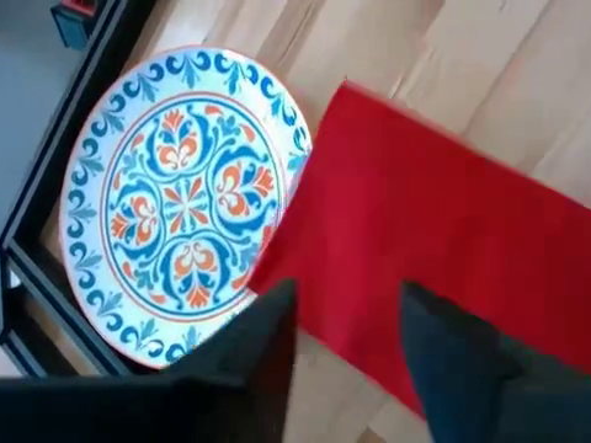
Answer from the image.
1. Which way, and how far, should the hand shift sideways to be centered on the plate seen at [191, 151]? Use cm. Tell me briefly.
Best guess: 9.2 cm to the left.
2. Which way, and how far, should the hand shift sideways to be centered on the red cloth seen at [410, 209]? Use cm. Tell me briefly.
Best guess: 3.8 cm to the right.
3. If the end effector travels 10 cm straight along where it's pointed, does it stop short of the plate? True or false?
True.
4. What depth does the camera see the red cloth at? Use cm. Answer in a sentence.
It's 19.4 cm away.
